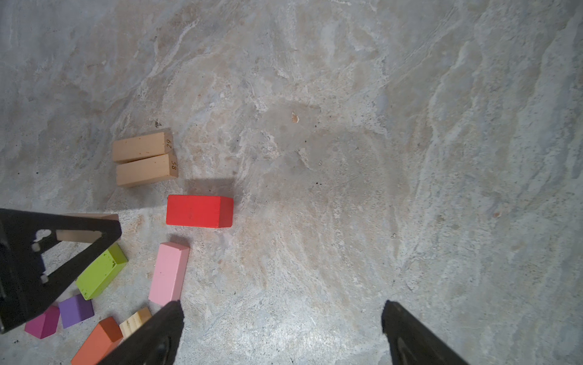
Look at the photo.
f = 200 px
Prompt: Would the tan bar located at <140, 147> survive a crop that discards the left half of the image?
Response: No.

Prompt: Which of the pink block located at <165, 290> or the tan bar would a wiper moving downward from the image's top border reach sooner?
Response: The tan bar.

